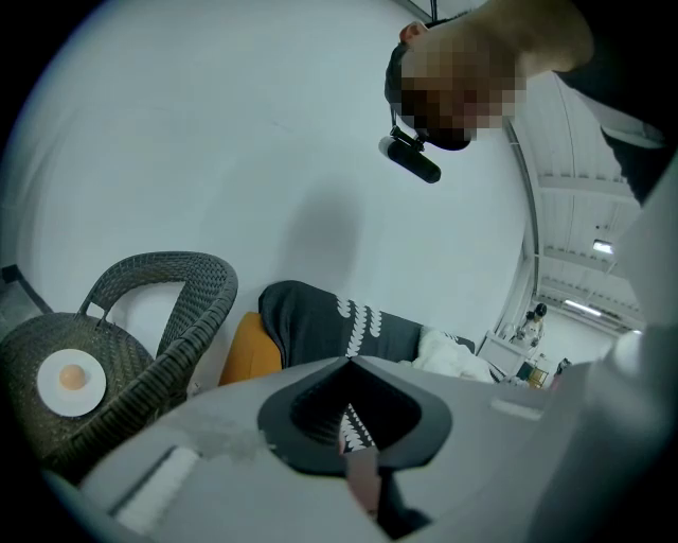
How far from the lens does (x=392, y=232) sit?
503mm

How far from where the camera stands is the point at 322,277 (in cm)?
44.2

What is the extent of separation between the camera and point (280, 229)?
37.1 centimetres

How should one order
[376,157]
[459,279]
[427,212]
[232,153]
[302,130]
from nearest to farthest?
[232,153] → [302,130] → [376,157] → [427,212] → [459,279]

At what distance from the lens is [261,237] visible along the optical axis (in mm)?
356

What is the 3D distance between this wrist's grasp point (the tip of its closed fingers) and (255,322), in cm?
30.2

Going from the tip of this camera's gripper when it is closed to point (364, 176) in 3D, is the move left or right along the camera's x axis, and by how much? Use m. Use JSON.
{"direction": "right", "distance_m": 0.046}

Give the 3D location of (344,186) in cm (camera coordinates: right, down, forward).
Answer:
(-0.4, -25.0, 40.8)

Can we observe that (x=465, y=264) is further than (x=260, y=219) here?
Yes

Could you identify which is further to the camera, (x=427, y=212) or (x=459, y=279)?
(x=459, y=279)

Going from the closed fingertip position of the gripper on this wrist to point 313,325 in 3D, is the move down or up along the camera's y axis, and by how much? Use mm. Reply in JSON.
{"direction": "down", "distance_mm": 67}

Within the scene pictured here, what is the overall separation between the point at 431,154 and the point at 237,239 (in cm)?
73.8

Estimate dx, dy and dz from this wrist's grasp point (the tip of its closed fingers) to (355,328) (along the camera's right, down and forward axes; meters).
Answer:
(0.018, 0.095, 0.335)

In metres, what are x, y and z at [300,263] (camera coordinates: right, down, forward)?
(-0.121, -0.034, 0.409)

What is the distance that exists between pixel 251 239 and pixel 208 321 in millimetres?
306

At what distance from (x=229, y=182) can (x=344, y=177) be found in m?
0.29

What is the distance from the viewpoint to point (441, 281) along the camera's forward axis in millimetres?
672

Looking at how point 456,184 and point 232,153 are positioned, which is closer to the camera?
point 232,153

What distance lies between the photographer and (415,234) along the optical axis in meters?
0.55

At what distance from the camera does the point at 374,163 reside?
425 mm

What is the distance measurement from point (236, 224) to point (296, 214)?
0.479 ft

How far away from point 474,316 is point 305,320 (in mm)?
1205

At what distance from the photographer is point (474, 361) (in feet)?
1.84

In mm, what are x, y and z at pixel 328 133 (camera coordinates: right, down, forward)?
(-48, -395, 352)

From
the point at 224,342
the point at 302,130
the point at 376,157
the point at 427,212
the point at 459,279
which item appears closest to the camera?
the point at 302,130

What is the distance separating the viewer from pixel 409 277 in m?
0.58

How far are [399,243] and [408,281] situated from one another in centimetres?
15.1
